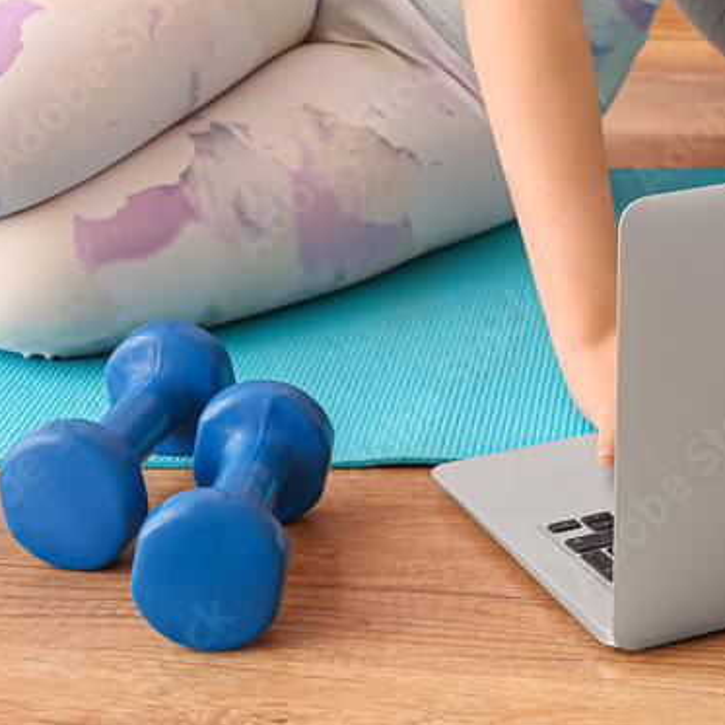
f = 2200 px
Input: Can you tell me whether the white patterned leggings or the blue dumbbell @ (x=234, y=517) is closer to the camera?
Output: blue dumbbell
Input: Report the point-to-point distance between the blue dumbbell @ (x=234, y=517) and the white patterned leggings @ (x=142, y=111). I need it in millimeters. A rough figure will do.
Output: 392
